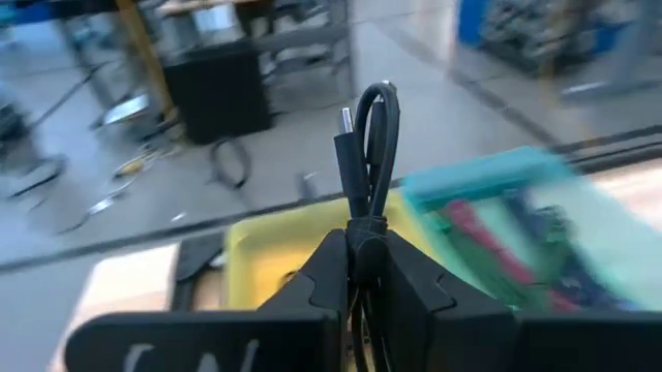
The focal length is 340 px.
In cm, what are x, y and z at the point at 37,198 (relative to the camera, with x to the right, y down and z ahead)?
(-173.3, 5.8, 193.9)

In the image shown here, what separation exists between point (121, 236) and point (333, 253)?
6.265 feet

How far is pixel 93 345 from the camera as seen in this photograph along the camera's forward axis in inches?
1.43

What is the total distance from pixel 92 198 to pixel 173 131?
72.1 centimetres

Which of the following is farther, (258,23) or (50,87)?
(50,87)

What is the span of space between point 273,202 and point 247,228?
1429 millimetres

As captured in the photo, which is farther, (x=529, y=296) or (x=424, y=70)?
(x=424, y=70)

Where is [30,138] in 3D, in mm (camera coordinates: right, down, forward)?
(-1979, -327, 2162)

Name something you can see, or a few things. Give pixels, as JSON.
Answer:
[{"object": "black bundled USB cable", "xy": [369, 145]}]

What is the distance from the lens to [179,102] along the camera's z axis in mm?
2090

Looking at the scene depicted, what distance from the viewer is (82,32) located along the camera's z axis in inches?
97.09

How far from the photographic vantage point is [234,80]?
212.6 centimetres

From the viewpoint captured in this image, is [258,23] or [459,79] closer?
[258,23]

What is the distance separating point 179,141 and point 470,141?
1944mm

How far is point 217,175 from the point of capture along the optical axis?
6.541 feet

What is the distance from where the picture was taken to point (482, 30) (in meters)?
3.137

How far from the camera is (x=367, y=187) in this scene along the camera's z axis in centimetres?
10.1

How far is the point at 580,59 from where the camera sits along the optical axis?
2.771 m
